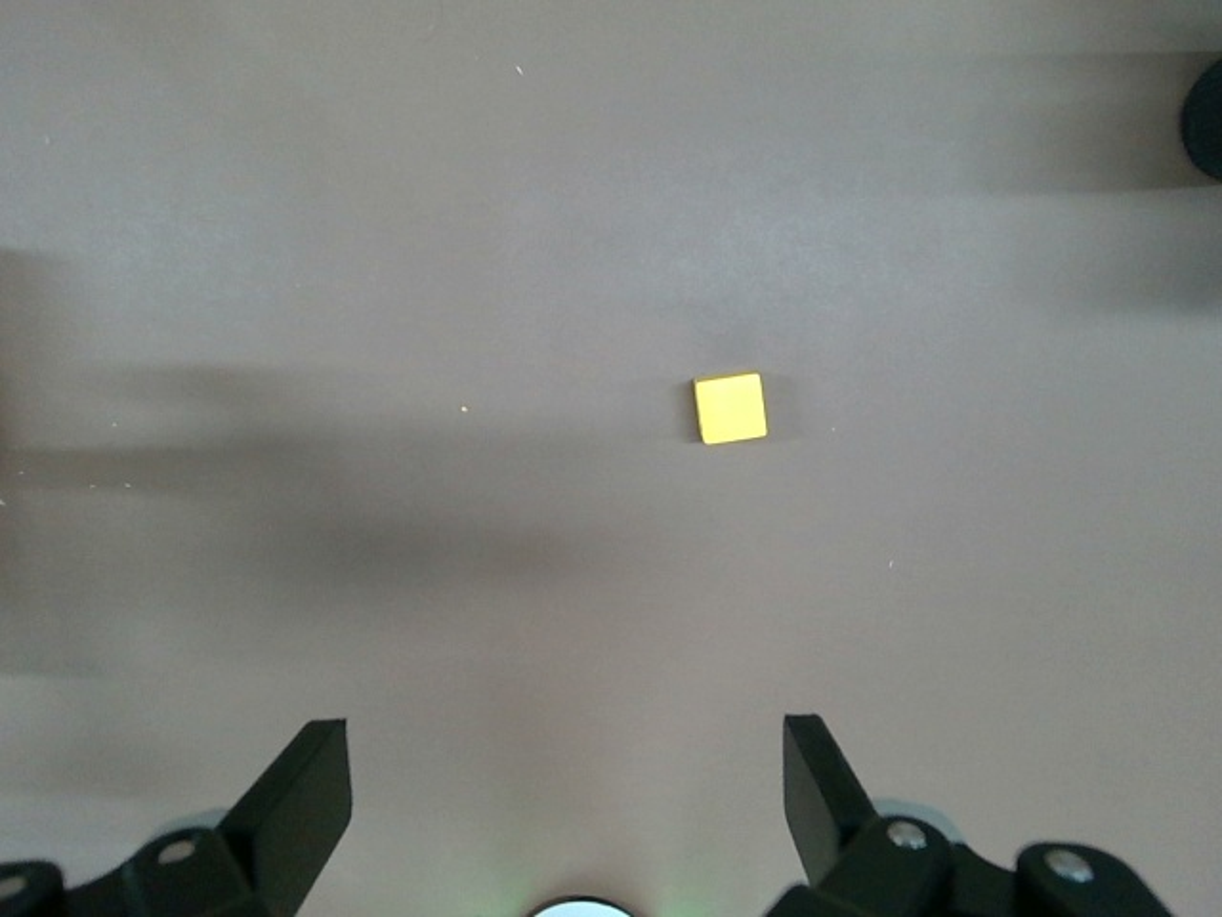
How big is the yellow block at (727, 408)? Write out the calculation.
Actual size ~ 5.0 cm
Endpoints: (697, 412), (761, 404)
Size in the image = sqrt((761 - 697)**2 + (412 - 404)**2) = 64 px
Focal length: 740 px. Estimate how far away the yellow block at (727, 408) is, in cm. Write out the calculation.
Depth = focal length * actual size / size in the image = 740 * 5.0 / 64 = 57.8 cm
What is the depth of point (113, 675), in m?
0.698
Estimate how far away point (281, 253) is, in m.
0.616
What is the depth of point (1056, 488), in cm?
62.2
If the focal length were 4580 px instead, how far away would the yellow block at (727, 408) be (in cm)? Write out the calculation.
Depth = focal length * actual size / size in the image = 4580 * 5.0 / 64 = 357.8 cm
